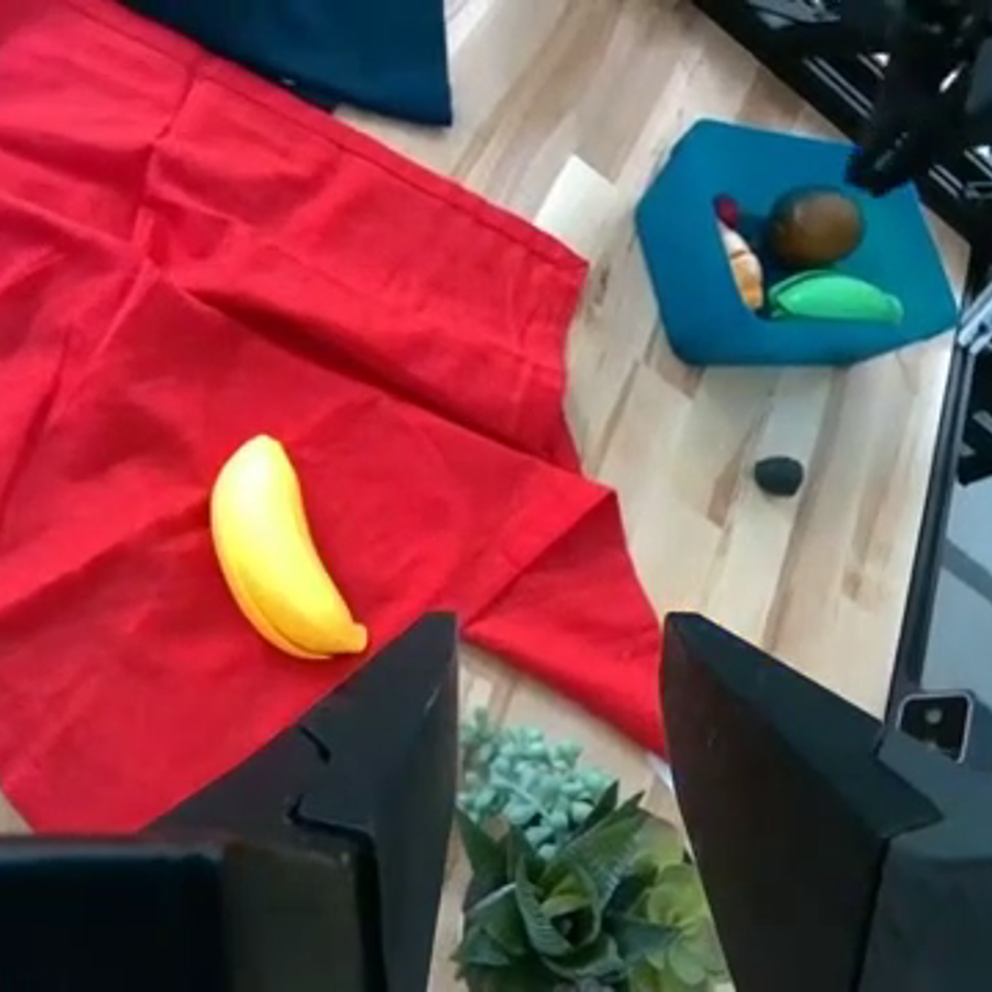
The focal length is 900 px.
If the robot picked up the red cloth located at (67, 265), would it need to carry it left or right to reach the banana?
Right.
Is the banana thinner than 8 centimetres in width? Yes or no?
Yes.
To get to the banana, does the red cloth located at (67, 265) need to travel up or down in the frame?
Down.
